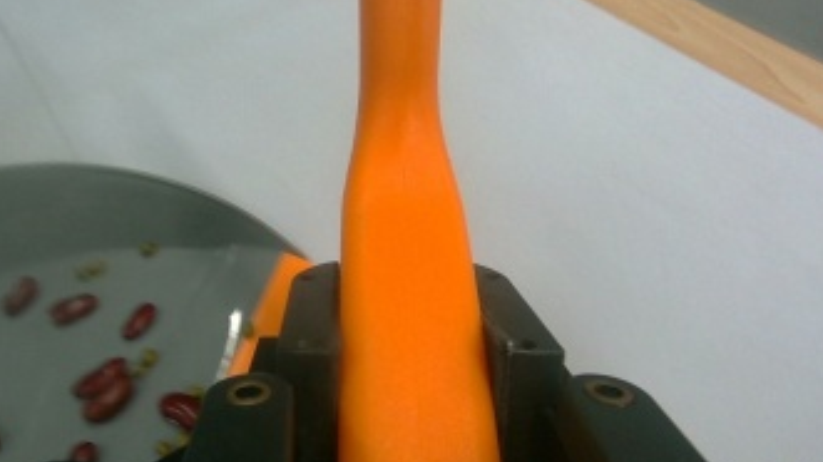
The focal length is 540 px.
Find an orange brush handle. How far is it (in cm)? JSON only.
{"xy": [406, 353], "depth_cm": 8.2}
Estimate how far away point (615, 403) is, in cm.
6.9
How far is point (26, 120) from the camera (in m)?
0.25
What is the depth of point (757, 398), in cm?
17.8
